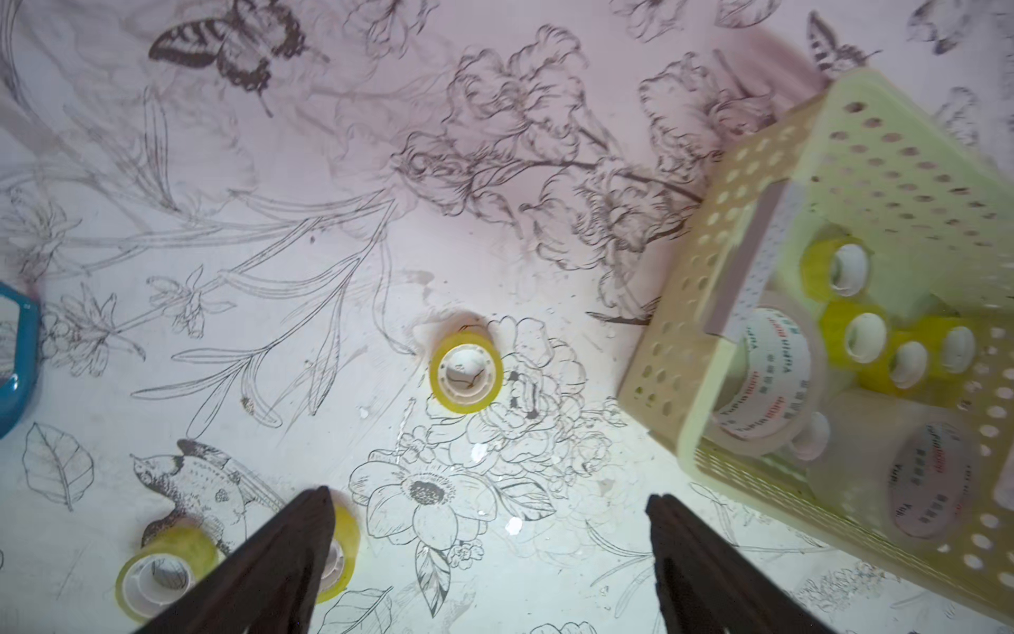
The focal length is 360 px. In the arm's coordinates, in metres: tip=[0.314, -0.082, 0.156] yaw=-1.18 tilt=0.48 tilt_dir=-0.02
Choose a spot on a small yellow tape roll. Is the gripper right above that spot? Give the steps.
Small yellow tape roll: at (466, 366)
Where the gripper would land: (447, 390)
Error right in the image ≈ 0.013 m
Error up in the image ≈ 0.011 m
Image right, in the arm's axes = (cos(yaw), sin(yaw)) = (cos(-1.18), sin(-1.18)) = (0.381, -0.925)
Image up, in the arm's axes = (-sin(yaw), cos(yaw)) = (0.925, 0.381)
Move = error right × image right + error up × image up = 0.013 × (0.381, -0.925) + 0.011 × (0.925, 0.381) = (0.015, -0.008) m
Target = tip + move = (0.314, -0.082) + (0.015, -0.008) = (0.329, -0.090) m
Distance to move = √(0.015² + (-0.008)²) = 0.017 m
Lined up (within 0.02 m)? 0.017 < 0.02, so yes
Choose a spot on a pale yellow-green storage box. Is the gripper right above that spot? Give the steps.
Pale yellow-green storage box: at (892, 181)
Where the gripper would land: (447, 390)
Error right in the image ≈ 0.260 m
Error up in the image ≈ 0.117 m
Image right, in the arm's axes = (cos(yaw), sin(yaw)) = (cos(-1.18), sin(-1.18)) = (0.381, -0.925)
Image up, in the arm's axes = (-sin(yaw), cos(yaw)) = (0.925, 0.381)
Move = error right × image right + error up × image up = 0.260 × (0.381, -0.925) + 0.117 × (0.925, 0.381) = (0.207, -0.196) m
Target = tip + move = (0.314, -0.082) + (0.207, -0.196) = (0.521, -0.278) m
Distance to move = √(0.207² + (-0.196)²) = 0.285 m
Lined up (within 0.02 m)? 0.285 ≥ 0.02, so no
